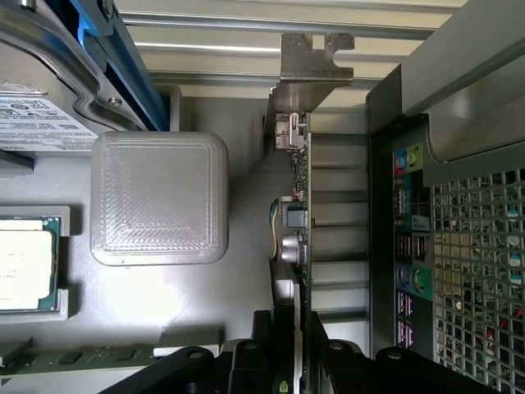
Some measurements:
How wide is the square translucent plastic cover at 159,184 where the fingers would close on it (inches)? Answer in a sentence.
The width of the square translucent plastic cover at 159,184 is 1.1 in.

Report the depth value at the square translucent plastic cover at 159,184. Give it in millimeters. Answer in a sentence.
The square translucent plastic cover at 159,184 sits 64 mm from the camera.

